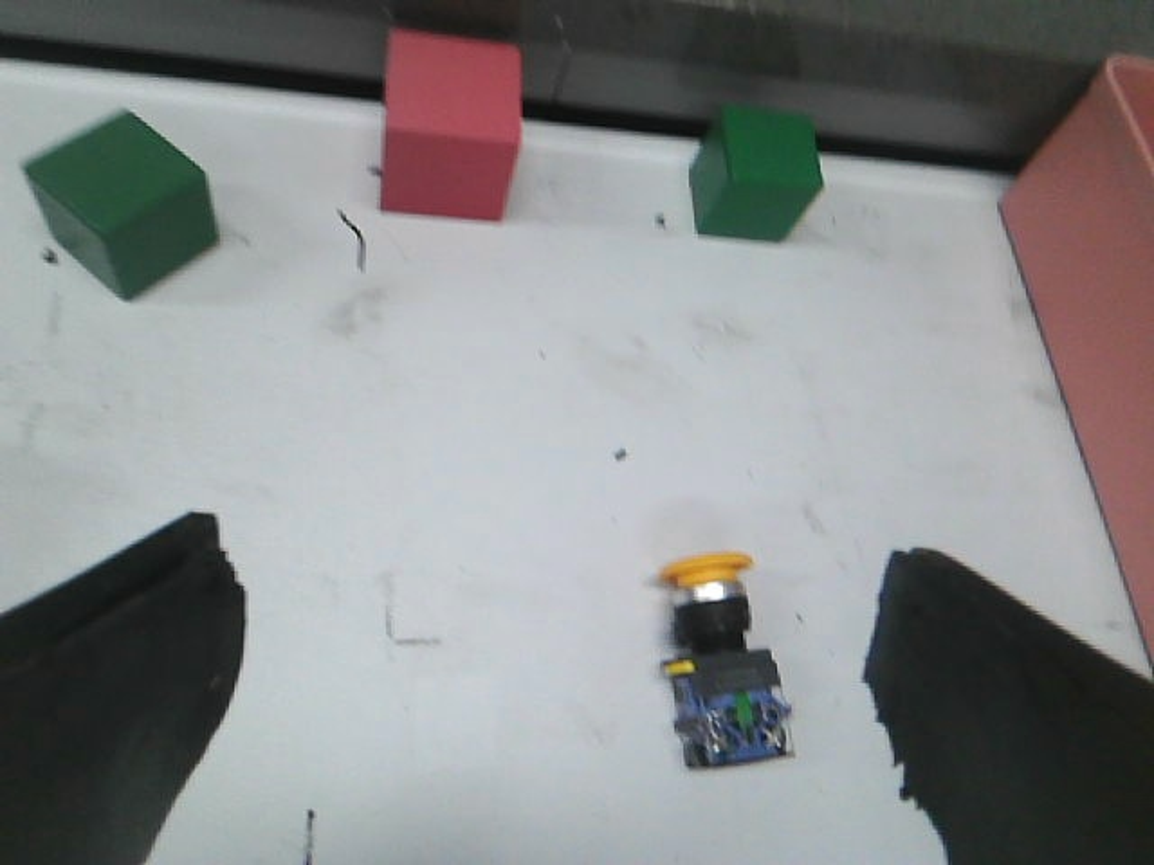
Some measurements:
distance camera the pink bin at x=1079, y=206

44.6 cm

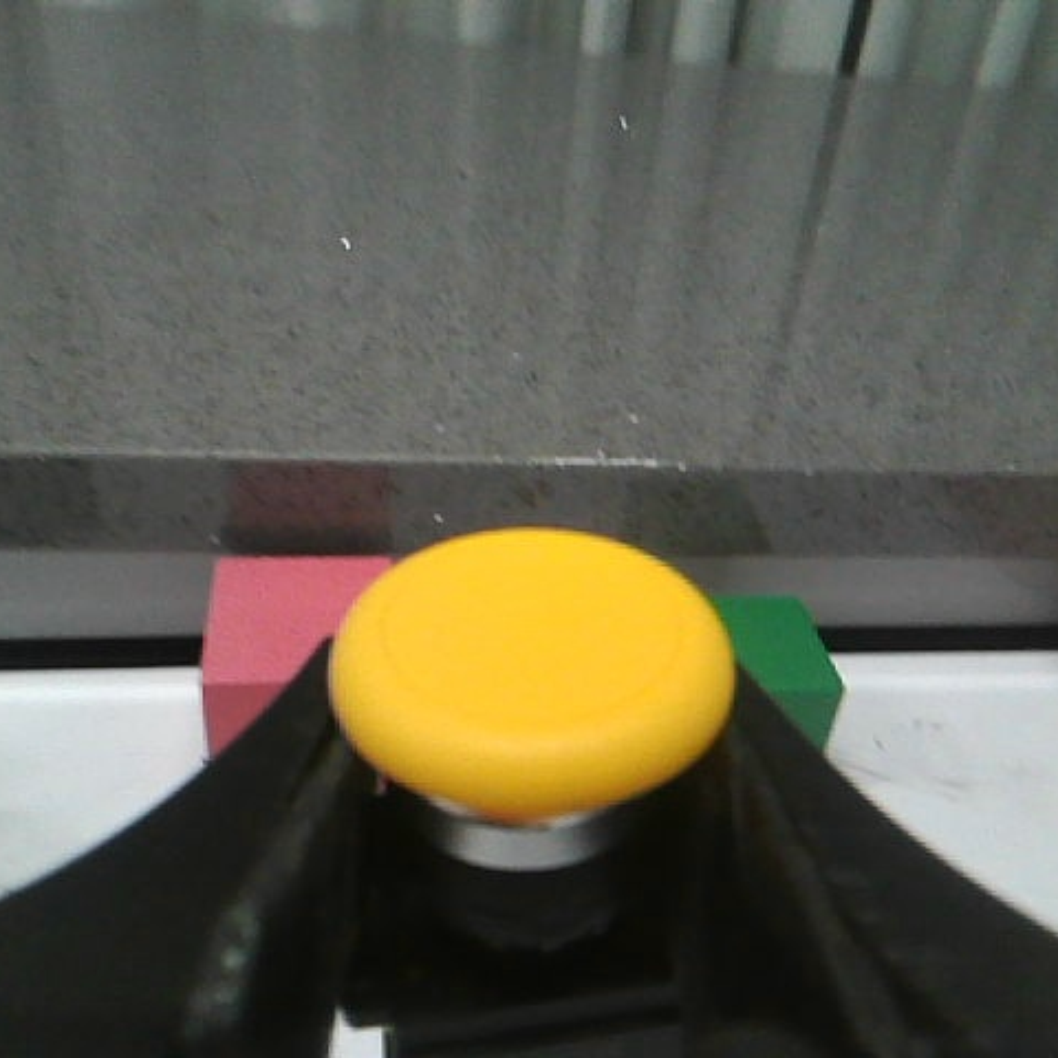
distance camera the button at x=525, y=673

9.8 cm

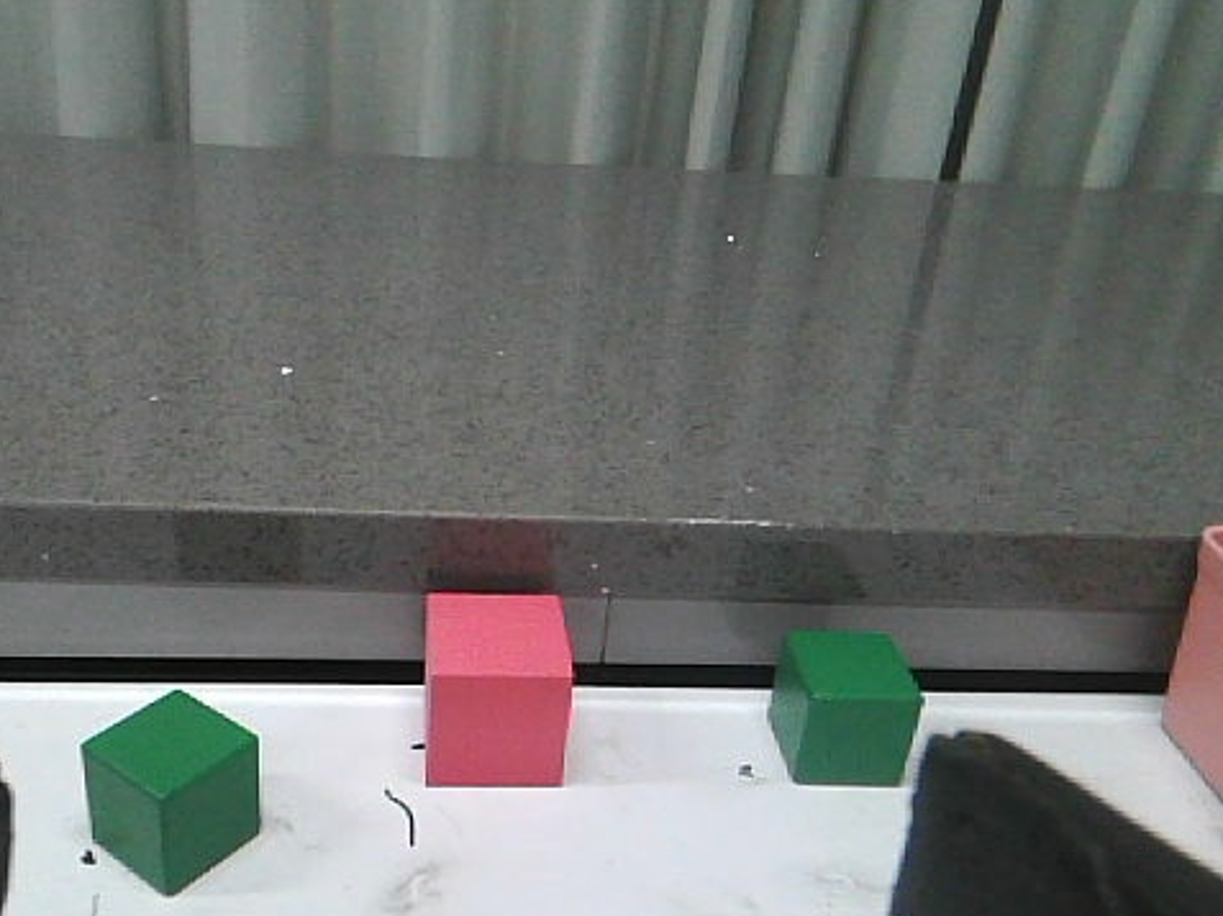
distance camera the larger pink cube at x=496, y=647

52.2 cm

